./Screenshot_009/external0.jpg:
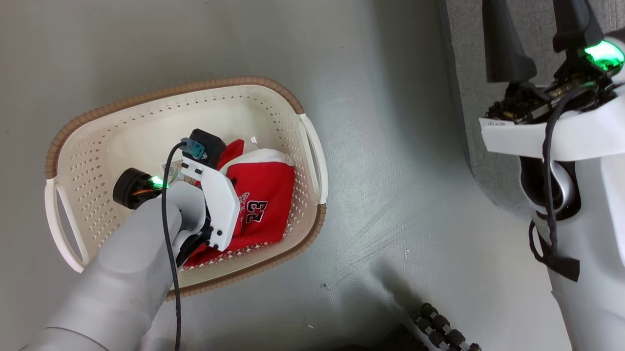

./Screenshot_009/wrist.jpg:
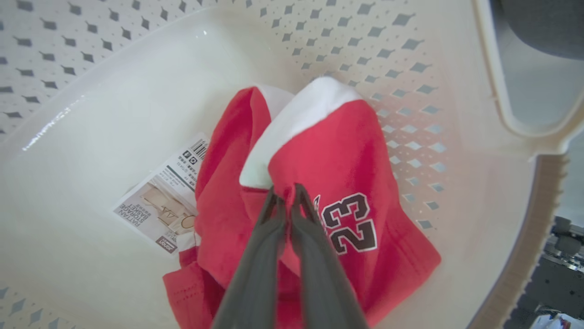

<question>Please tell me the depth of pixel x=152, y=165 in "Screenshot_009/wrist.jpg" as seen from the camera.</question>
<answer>Approx. 16.6 centimeters</answer>
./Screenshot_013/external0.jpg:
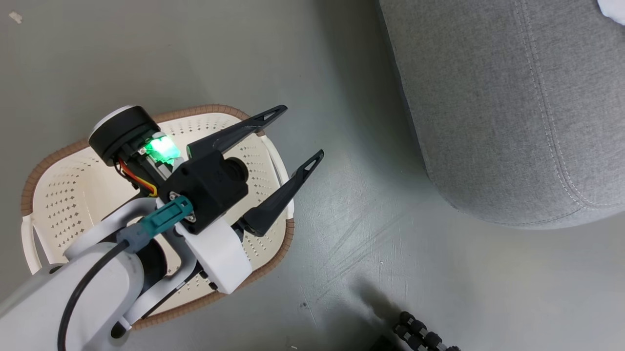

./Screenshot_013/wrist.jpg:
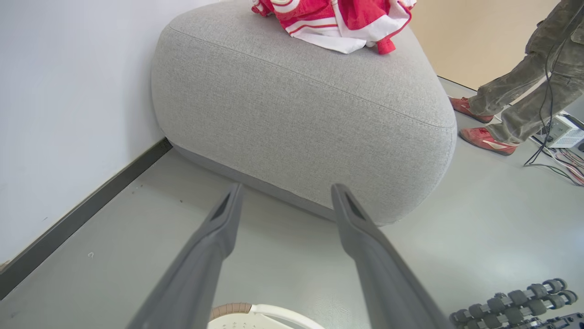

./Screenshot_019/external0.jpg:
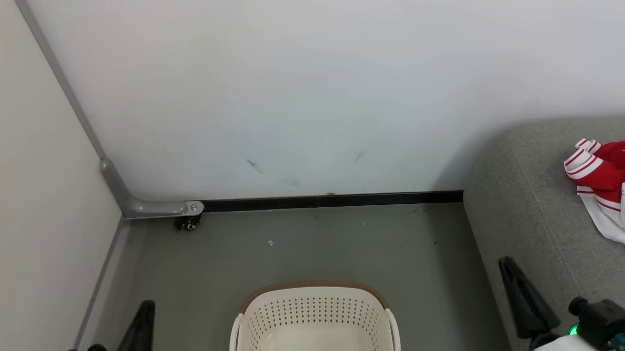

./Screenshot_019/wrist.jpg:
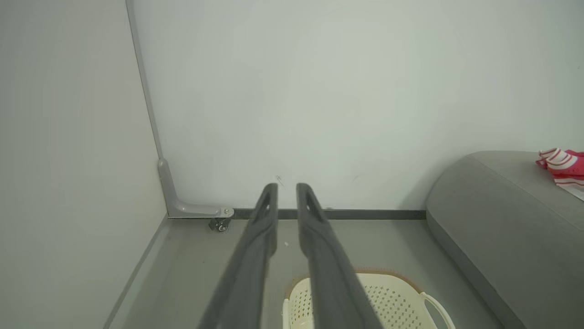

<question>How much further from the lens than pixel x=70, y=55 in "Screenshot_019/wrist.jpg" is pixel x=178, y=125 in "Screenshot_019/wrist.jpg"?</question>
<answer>Approx. 27.4 centimeters</answer>
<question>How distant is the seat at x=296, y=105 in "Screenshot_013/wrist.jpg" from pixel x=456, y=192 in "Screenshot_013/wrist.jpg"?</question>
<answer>Approx. 72.8 centimeters</answer>
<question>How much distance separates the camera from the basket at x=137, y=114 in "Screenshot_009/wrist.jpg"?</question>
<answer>Approx. 15.4 centimeters</answer>
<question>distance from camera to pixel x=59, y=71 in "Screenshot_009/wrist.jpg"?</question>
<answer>Approx. 11.4 centimeters</answer>
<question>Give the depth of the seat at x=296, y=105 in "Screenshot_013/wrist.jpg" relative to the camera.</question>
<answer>Approx. 33.0 centimeters</answer>
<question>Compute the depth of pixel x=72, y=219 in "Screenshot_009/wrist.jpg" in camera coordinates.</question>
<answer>Approx. 14.7 centimeters</answer>
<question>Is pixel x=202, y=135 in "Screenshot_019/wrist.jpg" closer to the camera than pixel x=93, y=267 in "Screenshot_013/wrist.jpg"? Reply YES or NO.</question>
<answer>NO</answer>
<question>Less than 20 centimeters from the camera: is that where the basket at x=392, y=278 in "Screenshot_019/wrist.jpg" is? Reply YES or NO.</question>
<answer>NO</answer>
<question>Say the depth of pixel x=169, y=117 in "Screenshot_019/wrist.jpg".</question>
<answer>Approx. 56.3 centimeters</answer>
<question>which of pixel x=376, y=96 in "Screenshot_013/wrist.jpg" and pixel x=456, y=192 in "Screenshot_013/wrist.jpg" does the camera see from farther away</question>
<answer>Pixel x=456, y=192 in "Screenshot_013/wrist.jpg"</answer>
